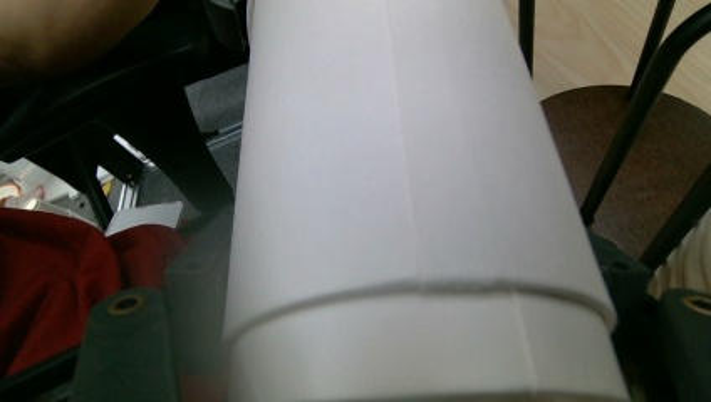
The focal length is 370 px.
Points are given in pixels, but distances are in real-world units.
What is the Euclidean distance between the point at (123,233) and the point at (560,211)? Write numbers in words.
Forty-one centimetres

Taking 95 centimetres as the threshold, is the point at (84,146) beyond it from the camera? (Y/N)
Y

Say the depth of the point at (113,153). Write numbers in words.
One hundred forty-seven centimetres

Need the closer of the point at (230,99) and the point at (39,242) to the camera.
The point at (39,242)

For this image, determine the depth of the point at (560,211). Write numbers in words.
Seven centimetres

